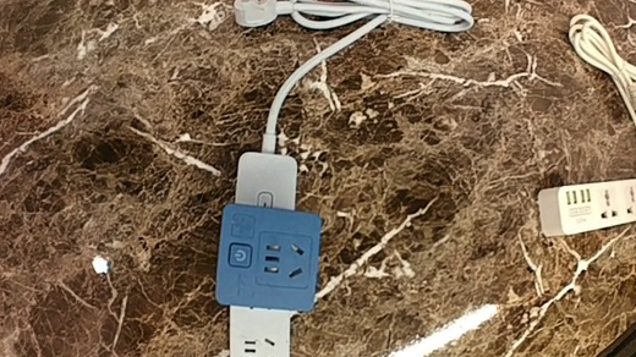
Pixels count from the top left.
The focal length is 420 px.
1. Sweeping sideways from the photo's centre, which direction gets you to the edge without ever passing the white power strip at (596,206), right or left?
Left
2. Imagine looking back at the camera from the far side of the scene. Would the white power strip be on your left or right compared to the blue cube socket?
Left
